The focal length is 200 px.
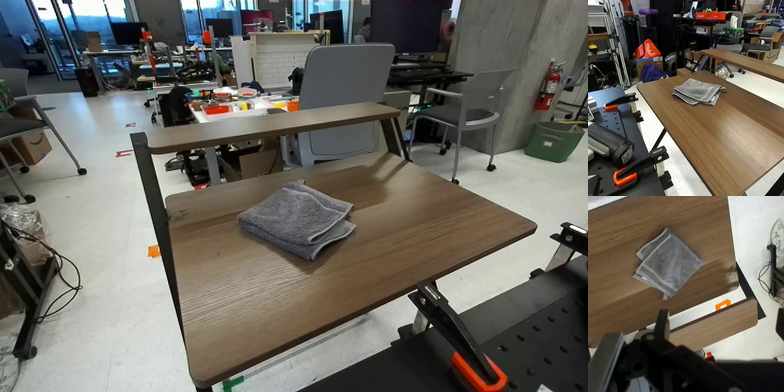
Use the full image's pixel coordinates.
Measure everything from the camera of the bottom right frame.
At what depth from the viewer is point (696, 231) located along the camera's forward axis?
612 mm

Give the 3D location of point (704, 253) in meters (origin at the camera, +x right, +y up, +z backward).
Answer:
(0.060, 0.134, -0.658)

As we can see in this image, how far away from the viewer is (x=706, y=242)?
0.640m

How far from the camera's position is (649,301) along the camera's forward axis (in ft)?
2.347

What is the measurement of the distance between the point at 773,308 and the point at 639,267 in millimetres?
1728

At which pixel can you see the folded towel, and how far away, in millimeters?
[672,262], 642 millimeters

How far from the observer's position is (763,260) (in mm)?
1633

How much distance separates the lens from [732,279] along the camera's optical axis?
0.745 meters

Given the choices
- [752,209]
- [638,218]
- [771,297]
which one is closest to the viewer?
[638,218]

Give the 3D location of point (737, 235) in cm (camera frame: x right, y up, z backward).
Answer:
(37.8, 42.9, -144.6)

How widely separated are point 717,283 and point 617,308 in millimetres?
368

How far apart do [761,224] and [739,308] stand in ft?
3.433

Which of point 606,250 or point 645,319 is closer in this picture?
point 606,250

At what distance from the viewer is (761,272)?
1.696 metres

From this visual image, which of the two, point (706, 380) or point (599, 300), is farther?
point (599, 300)

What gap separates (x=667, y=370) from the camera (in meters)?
0.093

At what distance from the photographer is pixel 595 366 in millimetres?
90

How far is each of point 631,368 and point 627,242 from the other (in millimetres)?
523
